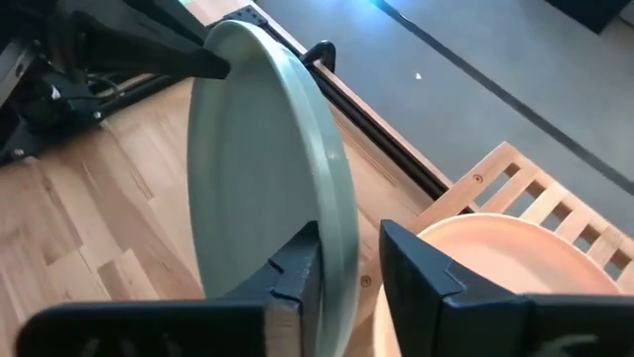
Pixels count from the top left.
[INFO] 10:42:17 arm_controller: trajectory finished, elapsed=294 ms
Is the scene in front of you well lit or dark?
It is well lit, with a bright reflection on the grey floor.
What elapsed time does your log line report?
294 ms
Work out how far the point at (495, 268) is from the camera's viewpoint. [m] Answer in a sentence.
It's 0.251 m away.
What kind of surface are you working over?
A light wooden tabletop
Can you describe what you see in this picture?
A pale green plate is held upright between black grippers over a wooden tabletop, with a peach-coloured dish next to it by a slatted wooden rack.
